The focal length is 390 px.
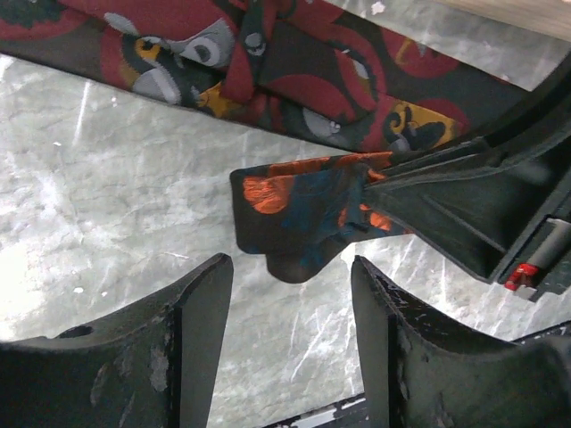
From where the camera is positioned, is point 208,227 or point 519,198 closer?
point 519,198

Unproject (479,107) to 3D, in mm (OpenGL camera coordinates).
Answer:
(127, 70, -244)

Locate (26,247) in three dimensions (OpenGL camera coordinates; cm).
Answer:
(-11.3, -1.5, -17.3)

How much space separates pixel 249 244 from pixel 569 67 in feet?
0.53

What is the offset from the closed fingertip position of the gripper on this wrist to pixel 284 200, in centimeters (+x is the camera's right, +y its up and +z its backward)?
(-0.2, 2.5, -4.2)

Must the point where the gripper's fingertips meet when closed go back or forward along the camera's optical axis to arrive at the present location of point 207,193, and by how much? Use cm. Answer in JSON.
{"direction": "forward", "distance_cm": 4.8}

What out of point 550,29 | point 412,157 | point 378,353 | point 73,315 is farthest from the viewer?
point 550,29

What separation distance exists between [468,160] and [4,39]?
19.1 centimetres

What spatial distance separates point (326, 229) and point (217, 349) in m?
0.10

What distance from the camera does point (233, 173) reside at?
196 millimetres

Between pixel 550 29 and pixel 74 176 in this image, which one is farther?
pixel 550 29

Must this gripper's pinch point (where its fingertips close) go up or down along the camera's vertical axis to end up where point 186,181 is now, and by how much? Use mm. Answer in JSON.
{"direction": "up", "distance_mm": 34}

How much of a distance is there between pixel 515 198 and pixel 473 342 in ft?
0.39

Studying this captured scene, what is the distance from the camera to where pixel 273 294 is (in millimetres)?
228

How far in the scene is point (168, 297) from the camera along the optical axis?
99 millimetres

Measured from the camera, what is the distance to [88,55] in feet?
0.51

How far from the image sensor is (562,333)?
0.37 m

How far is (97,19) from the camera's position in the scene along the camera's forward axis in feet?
0.48

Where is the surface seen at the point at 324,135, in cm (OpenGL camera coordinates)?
(2.1, 4.2, -20.6)

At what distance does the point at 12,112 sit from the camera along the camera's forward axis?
0.519 ft

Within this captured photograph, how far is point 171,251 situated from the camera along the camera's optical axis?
198mm

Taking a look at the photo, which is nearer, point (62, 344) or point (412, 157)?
point (62, 344)

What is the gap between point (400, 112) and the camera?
22.0 centimetres

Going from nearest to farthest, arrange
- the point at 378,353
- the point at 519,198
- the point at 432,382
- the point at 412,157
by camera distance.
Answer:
the point at 432,382, the point at 378,353, the point at 519,198, the point at 412,157

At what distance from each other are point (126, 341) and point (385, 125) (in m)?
0.19

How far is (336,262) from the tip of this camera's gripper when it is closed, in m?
0.10

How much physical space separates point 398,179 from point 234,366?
14.5cm
